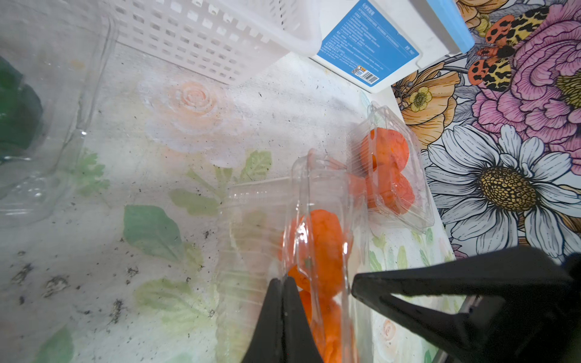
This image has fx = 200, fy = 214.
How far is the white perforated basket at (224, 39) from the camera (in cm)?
17.3
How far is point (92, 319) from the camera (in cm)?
12.4
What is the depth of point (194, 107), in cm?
20.2
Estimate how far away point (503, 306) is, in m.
0.10
